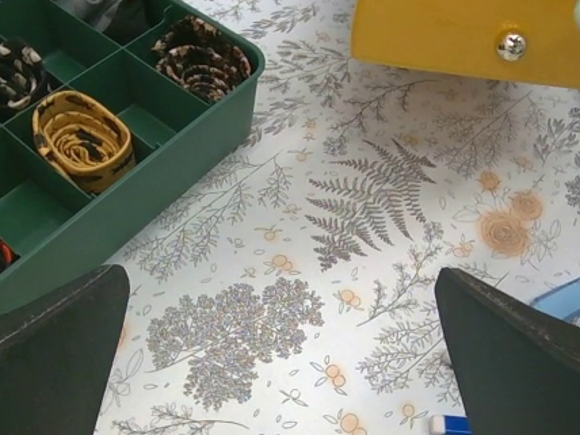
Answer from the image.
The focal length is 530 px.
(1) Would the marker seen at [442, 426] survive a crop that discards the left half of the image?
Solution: yes
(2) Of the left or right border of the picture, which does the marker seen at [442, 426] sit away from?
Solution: left
